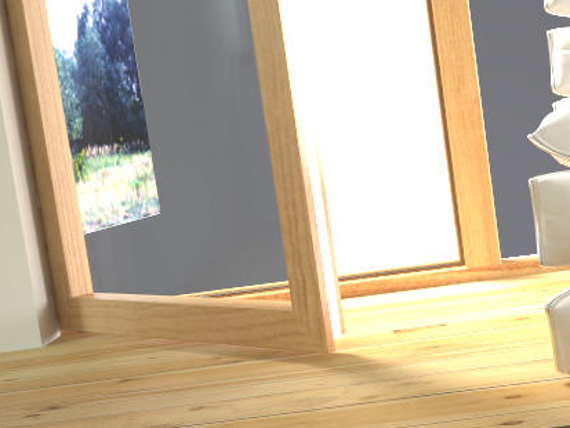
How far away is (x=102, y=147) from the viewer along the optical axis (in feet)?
8.49

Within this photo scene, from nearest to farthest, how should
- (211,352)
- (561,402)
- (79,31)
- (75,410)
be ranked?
(561,402) < (75,410) < (211,352) < (79,31)

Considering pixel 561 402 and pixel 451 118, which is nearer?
pixel 561 402

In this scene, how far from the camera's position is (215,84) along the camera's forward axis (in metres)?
2.25

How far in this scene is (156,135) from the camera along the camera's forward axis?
7.96ft

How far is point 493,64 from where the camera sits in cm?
270

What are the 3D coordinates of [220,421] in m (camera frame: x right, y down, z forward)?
(-0.09, 0.30, 1.80)

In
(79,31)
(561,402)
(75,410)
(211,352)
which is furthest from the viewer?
(79,31)

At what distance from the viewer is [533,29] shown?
8.80ft

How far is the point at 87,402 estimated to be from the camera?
2.08 metres

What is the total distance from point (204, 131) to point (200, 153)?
5cm

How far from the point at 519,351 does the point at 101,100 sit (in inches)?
42.1

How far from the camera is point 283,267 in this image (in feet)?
7.15

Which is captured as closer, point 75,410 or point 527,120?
point 75,410

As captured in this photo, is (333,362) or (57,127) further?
(57,127)

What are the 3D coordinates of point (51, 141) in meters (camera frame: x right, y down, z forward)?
(-0.50, -0.16, 2.75)

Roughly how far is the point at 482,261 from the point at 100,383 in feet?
3.07

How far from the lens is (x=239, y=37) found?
2.17 metres

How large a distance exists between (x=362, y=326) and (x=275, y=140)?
47cm

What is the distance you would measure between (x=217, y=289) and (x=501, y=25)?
2.93 ft

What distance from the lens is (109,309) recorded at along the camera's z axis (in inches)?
104

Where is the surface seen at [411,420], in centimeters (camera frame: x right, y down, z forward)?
(17, 28, 164)

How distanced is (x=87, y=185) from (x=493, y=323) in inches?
37.4
